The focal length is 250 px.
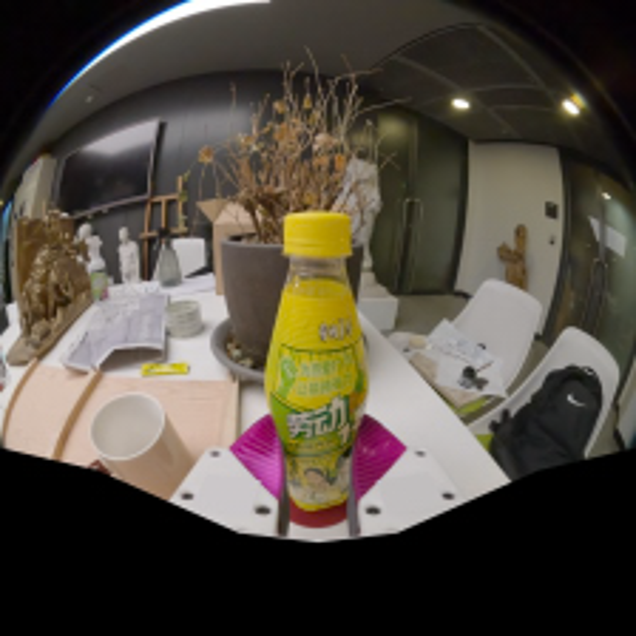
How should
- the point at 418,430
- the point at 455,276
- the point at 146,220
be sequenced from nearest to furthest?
the point at 418,430, the point at 146,220, the point at 455,276

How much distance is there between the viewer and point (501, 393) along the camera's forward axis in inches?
27.41

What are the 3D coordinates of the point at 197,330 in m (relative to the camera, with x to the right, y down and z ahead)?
(-0.254, 0.029, 0.478)

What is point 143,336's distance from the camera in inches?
16.38

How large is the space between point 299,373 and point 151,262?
103.50 inches

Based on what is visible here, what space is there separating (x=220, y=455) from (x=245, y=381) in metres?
0.280

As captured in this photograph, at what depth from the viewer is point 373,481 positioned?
7.9 centimetres

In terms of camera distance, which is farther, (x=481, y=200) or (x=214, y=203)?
(x=481, y=200)

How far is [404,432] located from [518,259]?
315.2 centimetres

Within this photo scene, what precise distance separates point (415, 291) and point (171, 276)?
3259 millimetres

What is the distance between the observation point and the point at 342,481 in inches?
5.39

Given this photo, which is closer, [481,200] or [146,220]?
[146,220]

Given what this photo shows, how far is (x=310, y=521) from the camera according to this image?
0.164 m

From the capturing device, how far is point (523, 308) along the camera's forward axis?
2.578ft

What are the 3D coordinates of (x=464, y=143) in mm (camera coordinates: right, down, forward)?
(2297, -2737, 2617)

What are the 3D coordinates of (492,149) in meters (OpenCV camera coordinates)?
(2.599, -2.508, 2.267)

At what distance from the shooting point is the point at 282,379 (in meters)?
0.103

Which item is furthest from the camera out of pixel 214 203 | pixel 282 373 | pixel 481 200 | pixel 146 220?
pixel 481 200

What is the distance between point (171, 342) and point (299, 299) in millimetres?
456

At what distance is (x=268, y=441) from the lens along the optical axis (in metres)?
0.108

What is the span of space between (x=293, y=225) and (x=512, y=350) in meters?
1.121

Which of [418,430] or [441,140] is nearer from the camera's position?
[418,430]

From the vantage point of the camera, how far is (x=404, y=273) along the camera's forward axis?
3.208m
